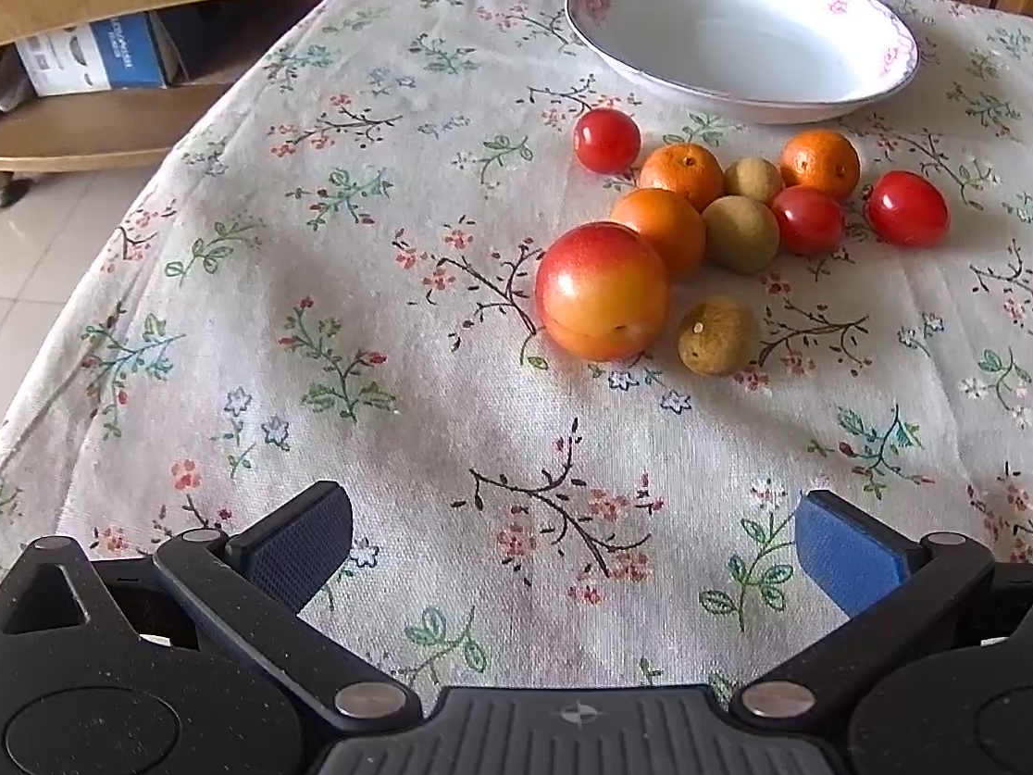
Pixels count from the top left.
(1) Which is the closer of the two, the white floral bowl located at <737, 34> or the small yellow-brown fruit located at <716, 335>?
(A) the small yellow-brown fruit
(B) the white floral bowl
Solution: (A) the small yellow-brown fruit
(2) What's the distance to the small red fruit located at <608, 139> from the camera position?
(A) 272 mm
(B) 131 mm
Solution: (A) 272 mm
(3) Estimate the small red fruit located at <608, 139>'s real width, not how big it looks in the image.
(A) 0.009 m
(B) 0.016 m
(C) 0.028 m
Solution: (C) 0.028 m
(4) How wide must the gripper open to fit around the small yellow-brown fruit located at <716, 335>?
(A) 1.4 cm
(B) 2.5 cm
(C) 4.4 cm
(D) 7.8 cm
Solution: (B) 2.5 cm
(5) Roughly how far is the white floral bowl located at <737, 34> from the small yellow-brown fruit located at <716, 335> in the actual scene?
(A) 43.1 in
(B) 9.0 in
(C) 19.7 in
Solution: (B) 9.0 in
